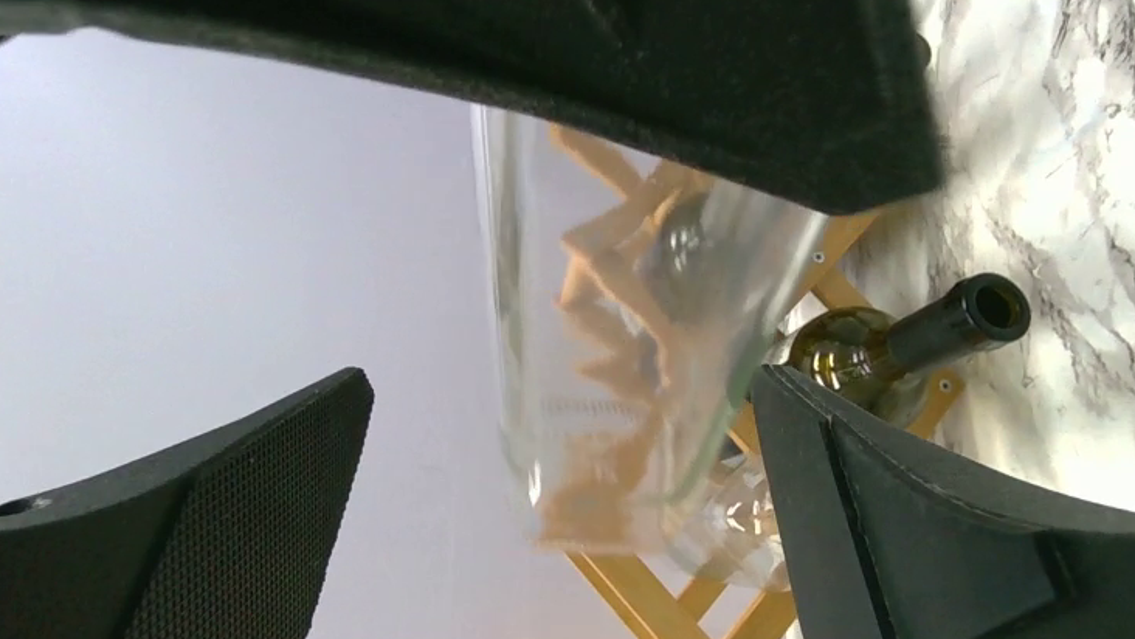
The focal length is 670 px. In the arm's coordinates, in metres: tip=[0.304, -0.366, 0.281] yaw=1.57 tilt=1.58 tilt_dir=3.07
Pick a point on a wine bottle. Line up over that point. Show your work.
Wine bottle: at (869, 352)
Where the gripper would land: right of the picture
Offset right in the picture: about -0.112 m
Offset up in the picture: about 0.120 m
Picture right, in the arm's axes = (cos(yaw), sin(yaw)) = (cos(1.57), sin(1.57)) = (0.001, 1.000)
Picture up, in the arm's axes = (-sin(yaw), cos(yaw)) = (-1.000, 0.001)
Move = offset right * picture right + offset up * picture up = -0.112 * (0.001, 1.000) + 0.120 * (-1.000, 0.001) = (-0.120, -0.112) m
Target = tip + move = (0.304, -0.366) + (-0.120, -0.112) = (0.184, -0.478) m
Length of the move = sqrt((-0.120)^2 + (-0.112)^2) = 0.164 m
Lined up to begin with (within 0.02 m)? 0.164 >= 0.02, so no
